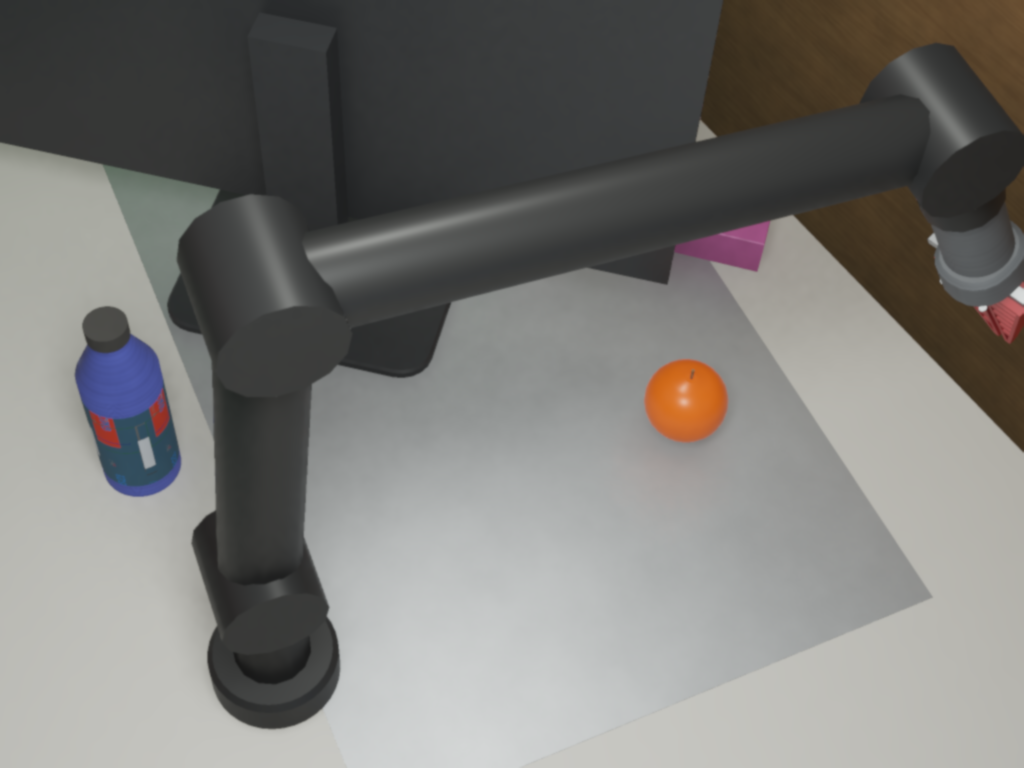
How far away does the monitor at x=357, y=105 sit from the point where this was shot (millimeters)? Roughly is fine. 1137
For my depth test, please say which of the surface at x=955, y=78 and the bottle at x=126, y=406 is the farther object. bottle at x=126, y=406
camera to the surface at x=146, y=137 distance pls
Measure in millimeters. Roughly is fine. 1220
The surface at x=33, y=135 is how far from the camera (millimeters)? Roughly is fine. 1250
